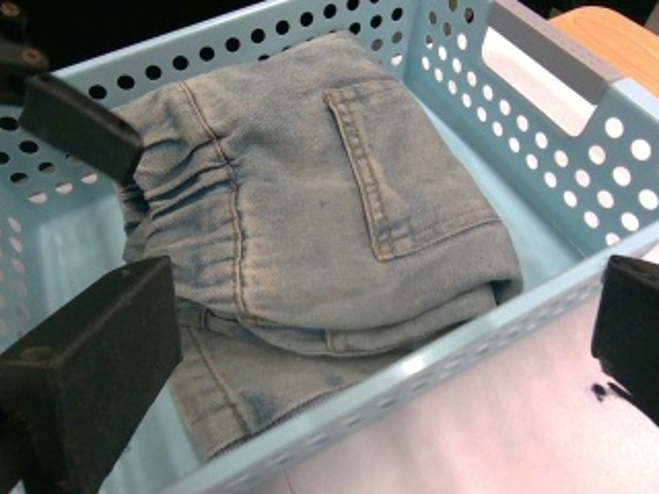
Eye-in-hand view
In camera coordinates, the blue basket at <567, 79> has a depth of two hundred one millimetres.
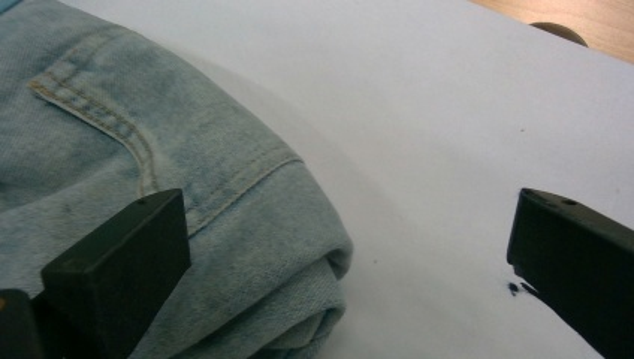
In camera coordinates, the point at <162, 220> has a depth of seventy-seven millimetres.
